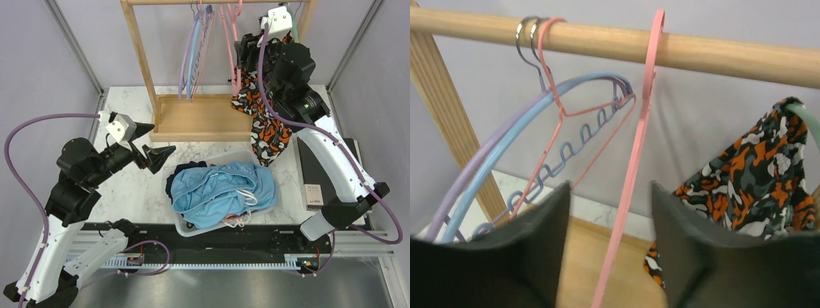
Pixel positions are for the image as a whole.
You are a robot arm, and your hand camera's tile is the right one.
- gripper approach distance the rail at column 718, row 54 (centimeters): 10
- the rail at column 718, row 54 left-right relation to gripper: right
